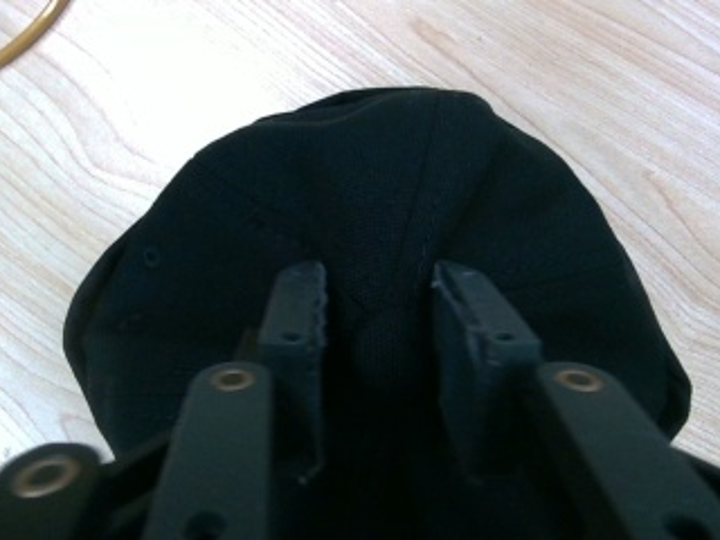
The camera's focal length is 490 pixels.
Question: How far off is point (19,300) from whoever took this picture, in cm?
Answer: The camera is separated from point (19,300) by 20.0 centimetres.

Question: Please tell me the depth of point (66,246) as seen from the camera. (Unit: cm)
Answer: Point (66,246) sits 20.2 centimetres from the camera.

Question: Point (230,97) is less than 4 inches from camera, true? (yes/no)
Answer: no

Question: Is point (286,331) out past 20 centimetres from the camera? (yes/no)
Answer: no

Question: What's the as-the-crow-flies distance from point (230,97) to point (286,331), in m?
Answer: The real-world distance between point (230,97) and point (286,331) is approximately 0.160 metres.

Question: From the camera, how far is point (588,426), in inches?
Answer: From the viewpoint of this photo, point (588,426) is 2.4 inches away.

